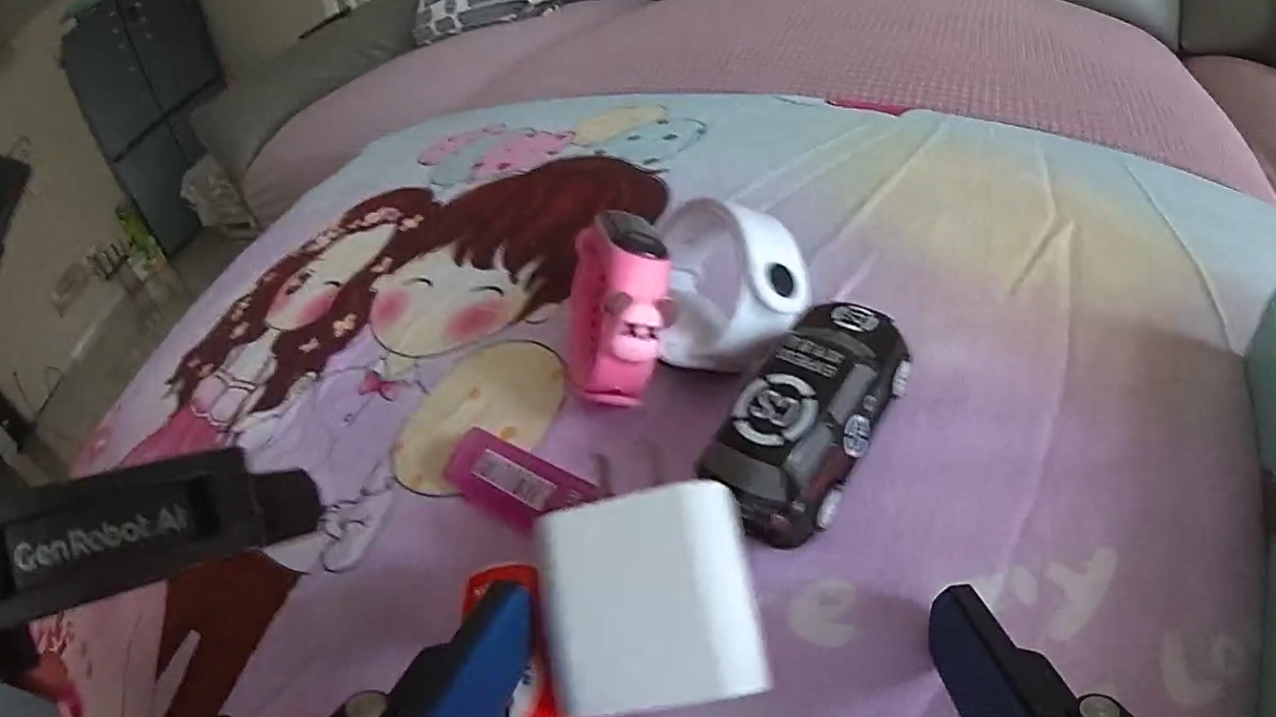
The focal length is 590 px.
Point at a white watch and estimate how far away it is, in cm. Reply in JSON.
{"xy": [743, 290], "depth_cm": 14.2}
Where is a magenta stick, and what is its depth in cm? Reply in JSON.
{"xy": [516, 481], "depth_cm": 15.2}
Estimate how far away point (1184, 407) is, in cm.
13.4
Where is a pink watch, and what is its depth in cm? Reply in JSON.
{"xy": [621, 318], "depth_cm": 14.4}
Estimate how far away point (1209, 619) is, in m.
0.100
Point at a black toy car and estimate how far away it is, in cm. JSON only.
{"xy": [812, 417], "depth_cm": 13.0}
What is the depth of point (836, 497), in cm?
13.9
